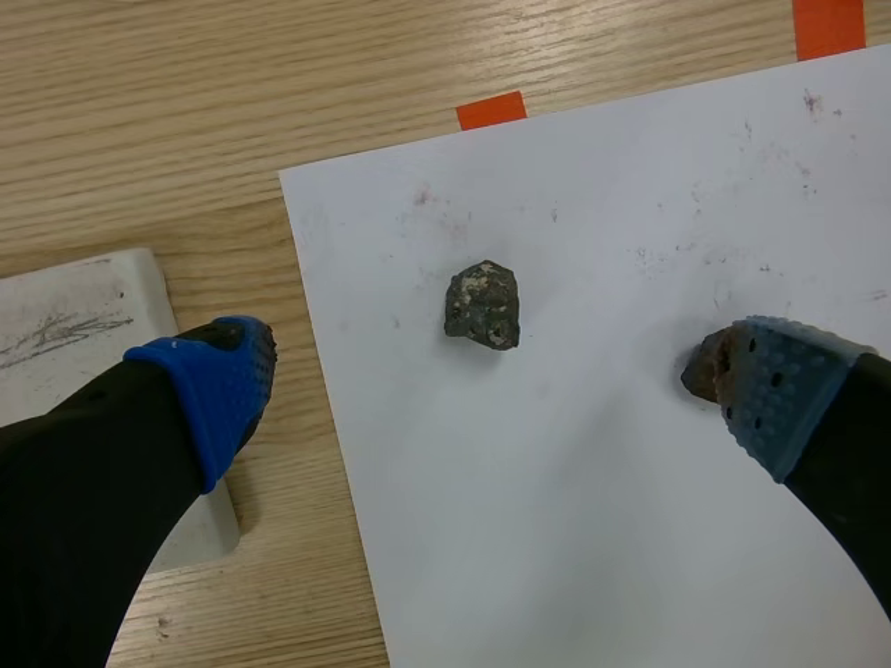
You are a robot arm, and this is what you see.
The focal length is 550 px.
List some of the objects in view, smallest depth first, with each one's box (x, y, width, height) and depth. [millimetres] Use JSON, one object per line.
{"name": "dark grey rock", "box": [444, 260, 77, 91], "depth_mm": 160}
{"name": "orange tape", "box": [457, 90, 71, 41], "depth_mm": 164}
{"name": "white paper sheet", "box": [281, 47, 610, 621], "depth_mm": 181}

